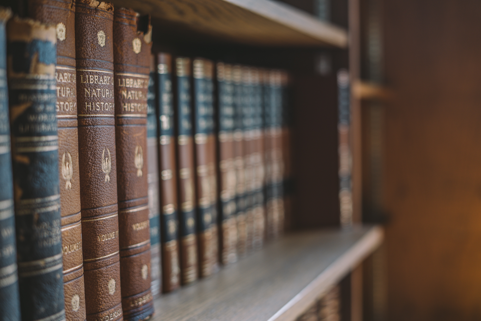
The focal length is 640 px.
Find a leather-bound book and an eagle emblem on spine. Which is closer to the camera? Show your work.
Leather-bound book: pixel (154, 185), depth ~ 62.0 cm
Eagle emblem on spine: pixel (67, 170), depth ~ 51.1 cm
Comparison: 51.1 < 62.0
Answer: eagle emblem on spine
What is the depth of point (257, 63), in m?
0.921
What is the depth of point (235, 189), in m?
0.731
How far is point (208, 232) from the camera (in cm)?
68.6
